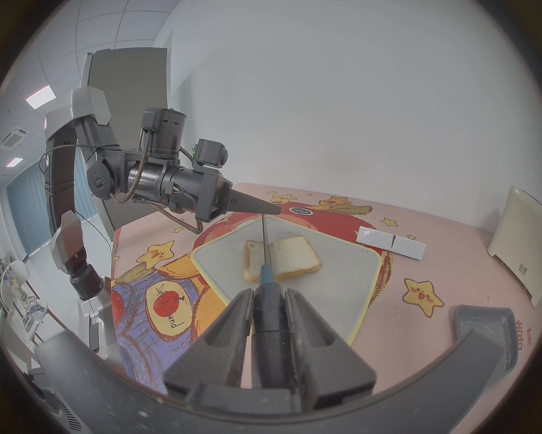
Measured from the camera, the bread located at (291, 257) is 19.5 cm away.
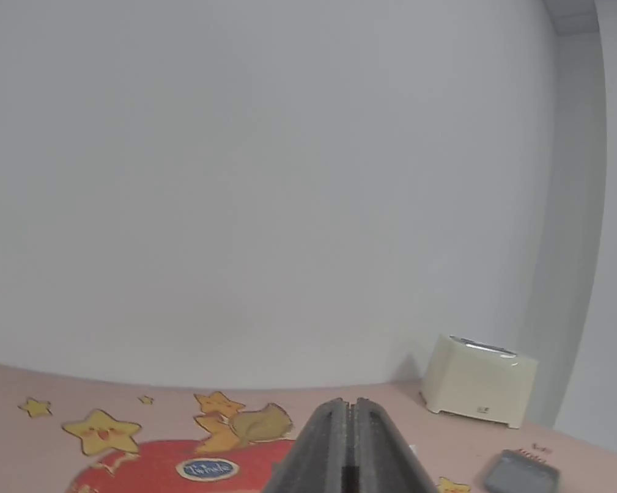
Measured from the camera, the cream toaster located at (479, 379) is 57.3 cm away.
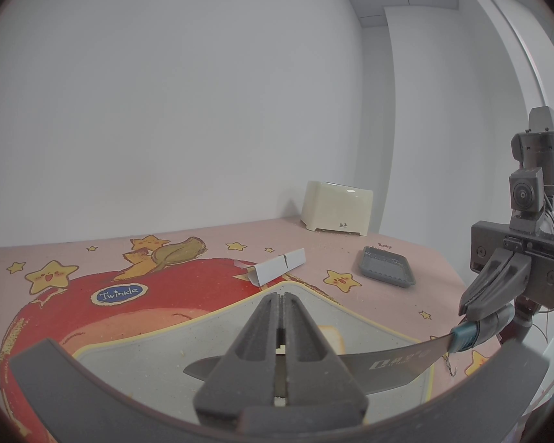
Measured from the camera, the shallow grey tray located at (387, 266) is 30.1 cm away.
